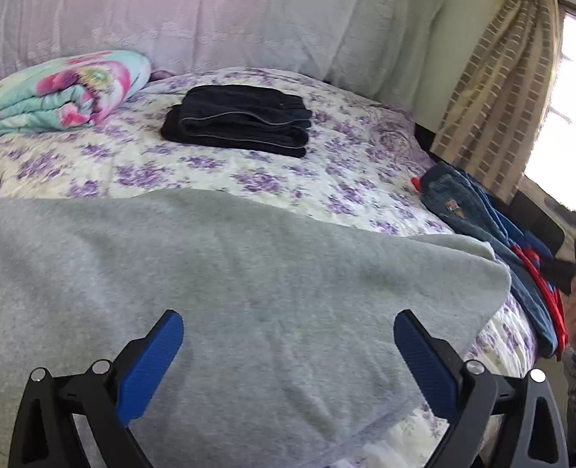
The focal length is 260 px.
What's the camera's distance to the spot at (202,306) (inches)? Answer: around 5.6 inches
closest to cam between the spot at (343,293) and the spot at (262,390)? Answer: the spot at (262,390)
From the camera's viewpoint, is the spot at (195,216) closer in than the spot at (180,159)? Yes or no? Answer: yes
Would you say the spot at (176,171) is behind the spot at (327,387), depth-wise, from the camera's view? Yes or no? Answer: yes
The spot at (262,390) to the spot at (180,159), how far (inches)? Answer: around 12.7 inches
